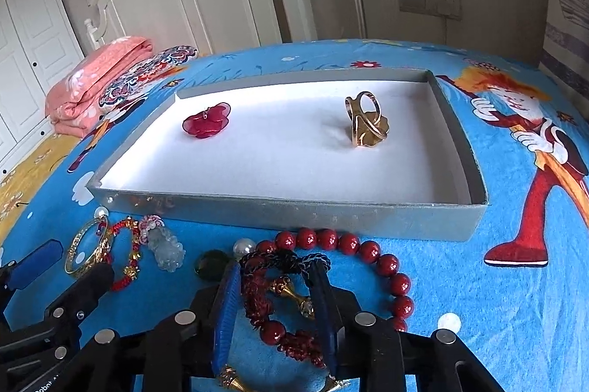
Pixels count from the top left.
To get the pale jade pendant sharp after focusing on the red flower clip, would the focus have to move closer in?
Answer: Yes.
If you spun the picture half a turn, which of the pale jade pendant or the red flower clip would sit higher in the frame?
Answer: The pale jade pendant.
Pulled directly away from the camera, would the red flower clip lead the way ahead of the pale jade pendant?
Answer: Yes.
